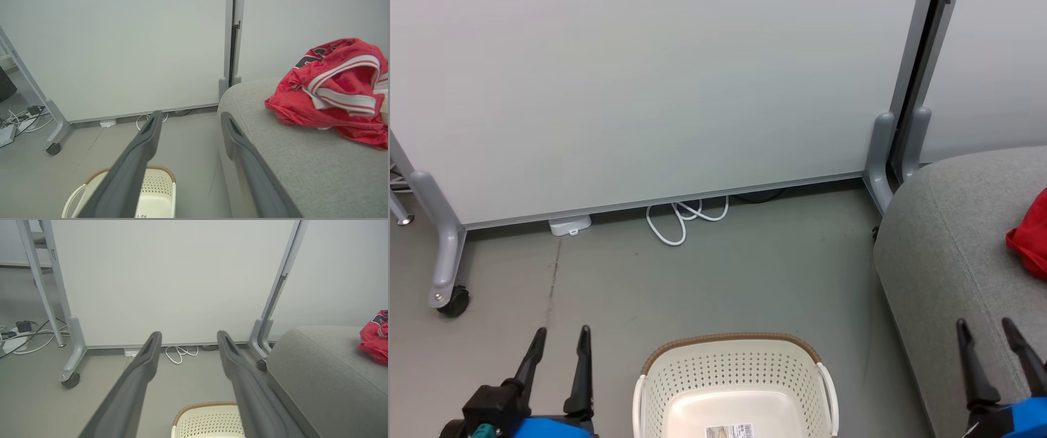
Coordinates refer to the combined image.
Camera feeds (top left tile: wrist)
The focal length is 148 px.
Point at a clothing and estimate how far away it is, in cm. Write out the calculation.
Location: (303, 103)
Edges: (325, 129), (348, 38)
Size in the image = √((348 - 325)² + (129 - 38)²) = 94 px
Actual size ≈ 15.3 cm
Depth = focal length · actual size / size in the image = 148 · 15.3 / 94 = 24.1 cm
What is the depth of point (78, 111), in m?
0.835
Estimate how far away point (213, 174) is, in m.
0.609
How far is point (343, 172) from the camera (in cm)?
20.4
